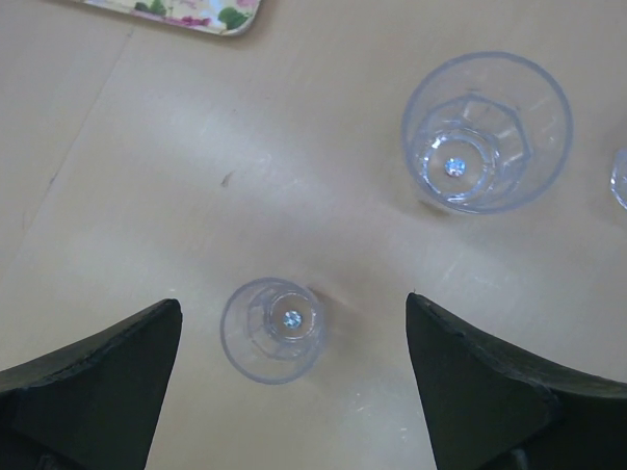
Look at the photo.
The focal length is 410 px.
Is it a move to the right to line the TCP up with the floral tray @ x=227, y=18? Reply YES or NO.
NO
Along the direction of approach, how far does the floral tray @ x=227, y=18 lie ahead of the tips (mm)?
approximately 269 mm
